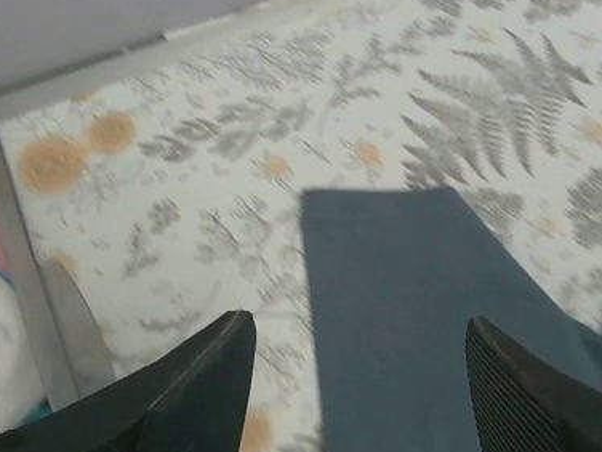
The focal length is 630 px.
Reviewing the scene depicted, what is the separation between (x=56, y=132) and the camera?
1.338 feet

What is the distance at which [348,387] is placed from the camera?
0.351 metres

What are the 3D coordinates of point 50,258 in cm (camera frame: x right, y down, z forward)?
(-14.5, 2.0, 38.0)

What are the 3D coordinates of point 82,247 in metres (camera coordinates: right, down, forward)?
(-0.127, 0.013, 0.381)

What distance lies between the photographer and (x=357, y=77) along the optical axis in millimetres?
420

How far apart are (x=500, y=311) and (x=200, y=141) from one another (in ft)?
0.697

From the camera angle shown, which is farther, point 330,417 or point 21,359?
point 330,417

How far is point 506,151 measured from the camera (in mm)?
401

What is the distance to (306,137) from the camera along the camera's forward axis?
0.405 meters

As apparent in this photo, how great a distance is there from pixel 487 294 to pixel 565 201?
8.3 cm

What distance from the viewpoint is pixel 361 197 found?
15.35 inches

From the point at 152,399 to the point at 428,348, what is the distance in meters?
0.285

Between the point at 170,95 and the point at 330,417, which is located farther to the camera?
the point at 170,95

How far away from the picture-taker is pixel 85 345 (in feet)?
1.184

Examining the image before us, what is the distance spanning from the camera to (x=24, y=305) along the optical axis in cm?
27.8

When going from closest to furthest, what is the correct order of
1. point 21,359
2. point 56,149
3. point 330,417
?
point 21,359, point 330,417, point 56,149

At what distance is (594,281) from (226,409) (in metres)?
0.314

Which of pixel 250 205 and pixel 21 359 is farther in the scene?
pixel 250 205

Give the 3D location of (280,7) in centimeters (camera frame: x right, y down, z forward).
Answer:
(-1.3, -15.2, 44.7)

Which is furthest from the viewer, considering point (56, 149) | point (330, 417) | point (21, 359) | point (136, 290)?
point (56, 149)

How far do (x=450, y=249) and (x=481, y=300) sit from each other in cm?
3.6

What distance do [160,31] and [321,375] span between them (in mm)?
259

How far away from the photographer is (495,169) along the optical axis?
0.397 m
